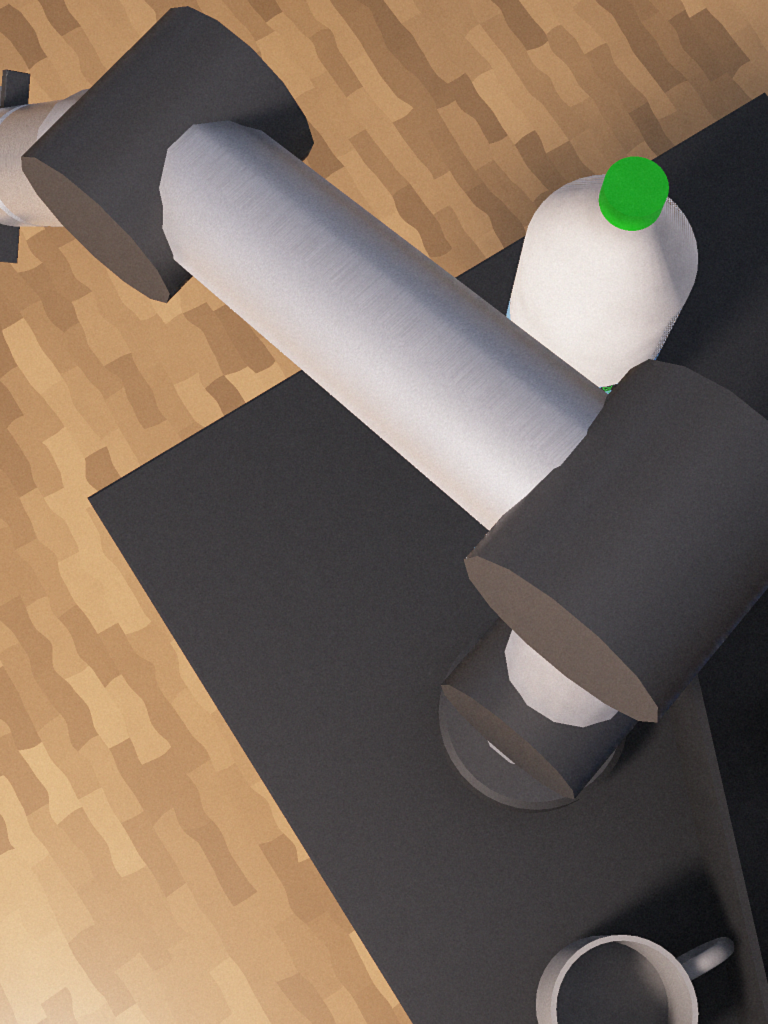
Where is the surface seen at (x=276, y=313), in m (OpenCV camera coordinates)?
(-0.041, -0.076, 0.645)

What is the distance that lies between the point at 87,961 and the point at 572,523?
1.168 meters

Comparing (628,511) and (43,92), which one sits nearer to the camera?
(628,511)

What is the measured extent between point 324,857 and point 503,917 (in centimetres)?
11.1

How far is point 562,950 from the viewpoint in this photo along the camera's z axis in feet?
3.194

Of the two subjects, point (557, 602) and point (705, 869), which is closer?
point (557, 602)

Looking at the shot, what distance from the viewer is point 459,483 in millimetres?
595

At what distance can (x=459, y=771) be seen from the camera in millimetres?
977

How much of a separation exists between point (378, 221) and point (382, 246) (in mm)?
25

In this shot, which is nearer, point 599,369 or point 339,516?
point 599,369

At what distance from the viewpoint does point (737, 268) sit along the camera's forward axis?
43.00 inches

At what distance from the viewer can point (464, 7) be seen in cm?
183.8

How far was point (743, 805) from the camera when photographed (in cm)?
100.3

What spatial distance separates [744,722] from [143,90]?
54.7cm

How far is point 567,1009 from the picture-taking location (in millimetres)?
971

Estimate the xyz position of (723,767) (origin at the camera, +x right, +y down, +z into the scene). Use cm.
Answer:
(20.4, 15.4, 100.8)

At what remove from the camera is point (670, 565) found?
1.766ft
